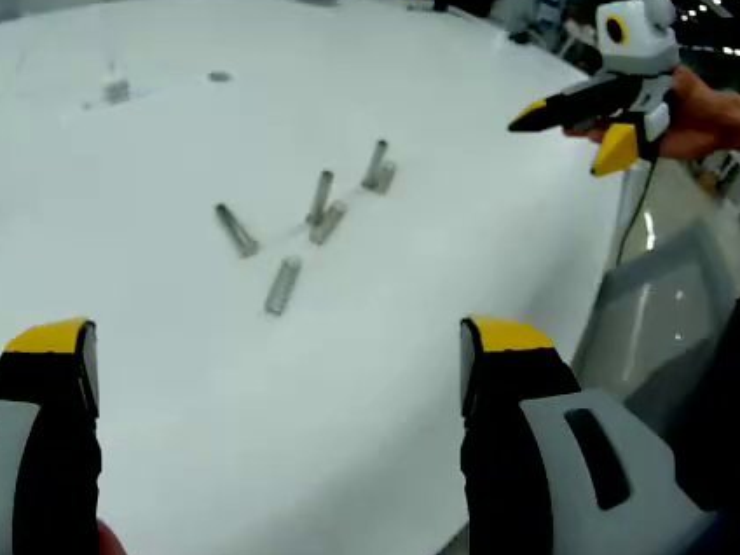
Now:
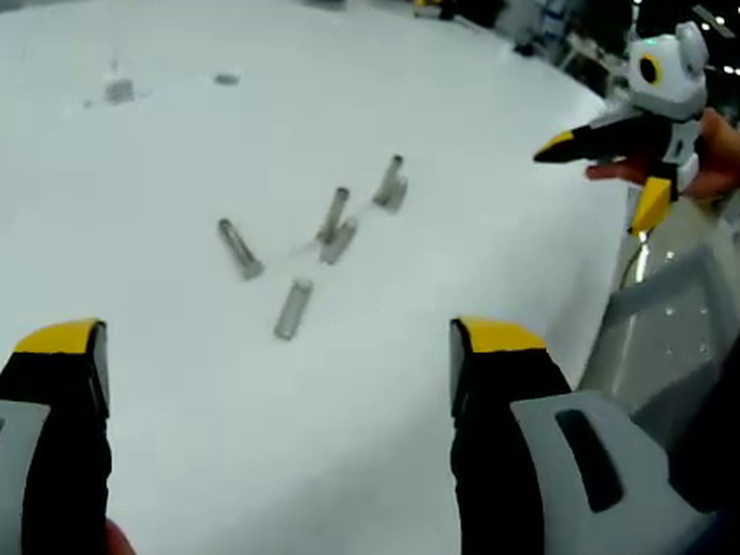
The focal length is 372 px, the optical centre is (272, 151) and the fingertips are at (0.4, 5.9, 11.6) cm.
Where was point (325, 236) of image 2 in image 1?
[314, 218]
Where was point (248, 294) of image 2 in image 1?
[243, 273]
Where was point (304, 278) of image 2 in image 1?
[293, 257]
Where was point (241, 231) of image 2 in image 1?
[237, 214]
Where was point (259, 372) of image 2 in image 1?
[252, 347]
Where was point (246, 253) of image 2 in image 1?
[244, 234]
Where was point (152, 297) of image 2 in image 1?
[151, 280]
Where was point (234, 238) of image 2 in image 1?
[231, 220]
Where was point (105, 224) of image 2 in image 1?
[106, 215]
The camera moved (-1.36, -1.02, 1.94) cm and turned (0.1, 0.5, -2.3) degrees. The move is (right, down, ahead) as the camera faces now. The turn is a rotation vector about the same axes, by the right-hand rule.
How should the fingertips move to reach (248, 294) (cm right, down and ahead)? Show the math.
Match in image 1: (243, 273)
Lens distortion: too large to triangulate
Estimated depth ≈ 26.9 cm
Right of the camera ≈ -1.9 cm
Down from the camera ≈ 10.9 cm
From the fingertips = (right, down, depth) - fingertips = (-1.9, 10.9, 26.9) - (0.4, 5.9, 11.6) = (-2.3, 5.0, 15.3) cm
Is that point where the fingertips would close? no
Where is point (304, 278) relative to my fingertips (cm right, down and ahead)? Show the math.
Match in image 1: (293, 257)
Lens distortion: too large to triangulate
Estimated depth ≈ 28.5 cm
Right of the camera ≈ 2.5 cm
Down from the camera ≈ 10.2 cm
From the fingertips = (right, down, depth) - fingertips = (2.5, 10.2, 28.5) - (0.4, 5.9, 11.6) = (2.1, 4.3, 16.9) cm
Is that point where the fingertips would close? no
